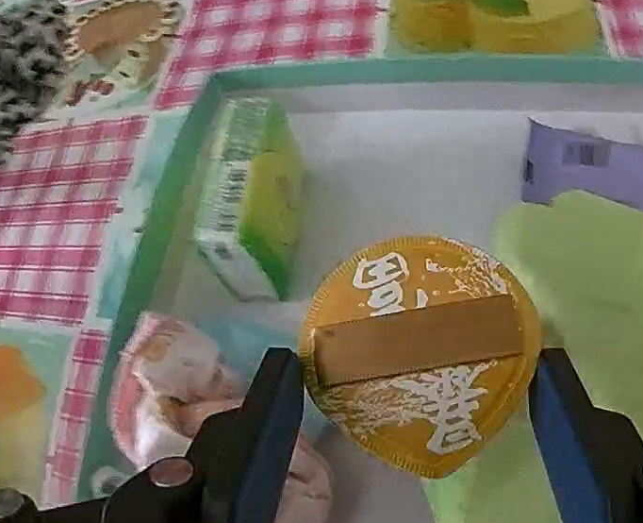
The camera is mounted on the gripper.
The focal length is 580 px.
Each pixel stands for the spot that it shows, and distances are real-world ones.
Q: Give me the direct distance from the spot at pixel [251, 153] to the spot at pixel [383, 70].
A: 7.5 cm.
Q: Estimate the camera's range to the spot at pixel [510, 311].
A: 11.3 cm.
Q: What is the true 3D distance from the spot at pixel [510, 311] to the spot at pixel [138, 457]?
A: 11.5 cm.
